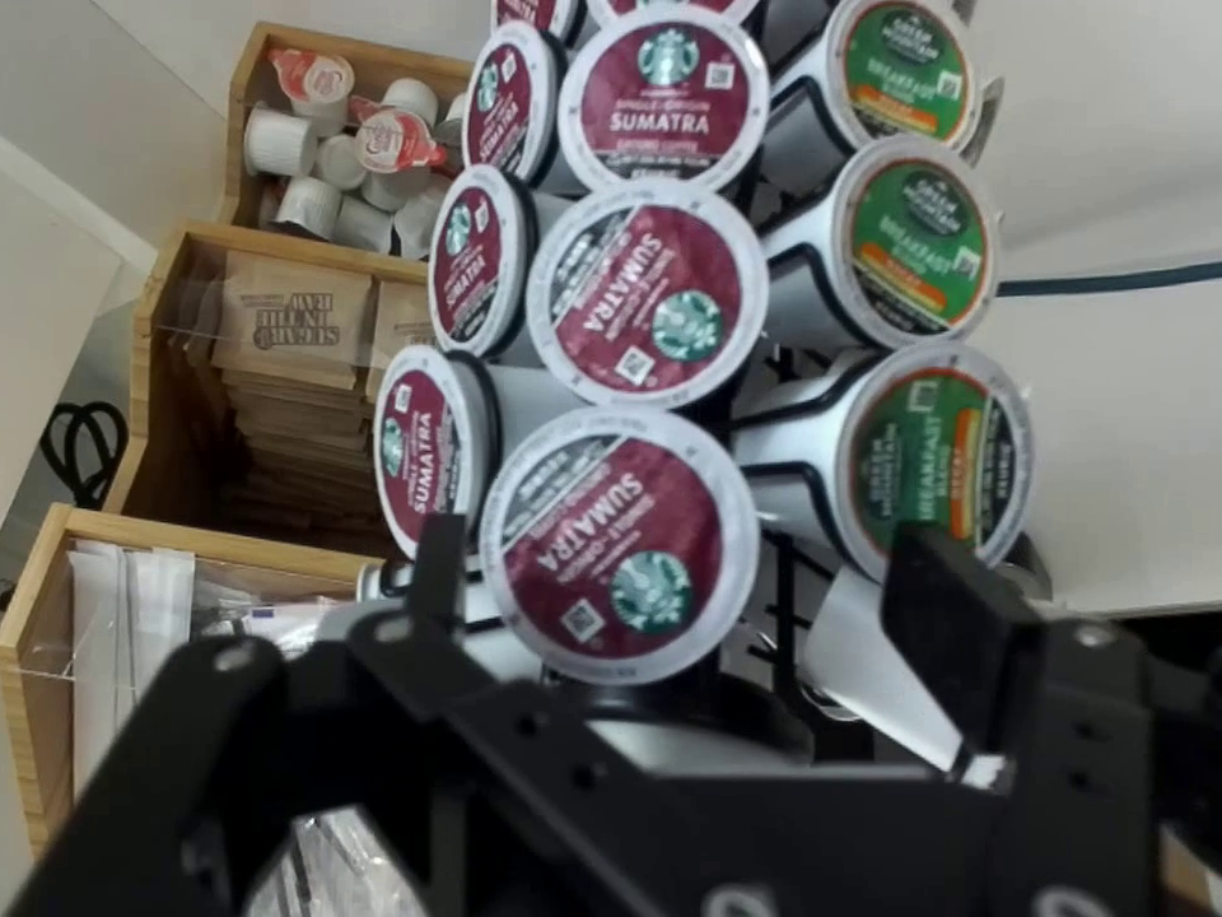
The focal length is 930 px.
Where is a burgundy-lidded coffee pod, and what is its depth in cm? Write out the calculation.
Location: (618, 549)
Edge pixels: (619, 408), (619, 685)
Apparent size = 685 - 408 = 277 px
Actual size ≈ 5.2 cm
Depth = focal length · actual size / apparent size = 930 · 5.2 / 277 = 17.5 cm
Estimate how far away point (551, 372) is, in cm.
20.2
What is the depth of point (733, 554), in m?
0.177
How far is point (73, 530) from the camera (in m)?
0.329
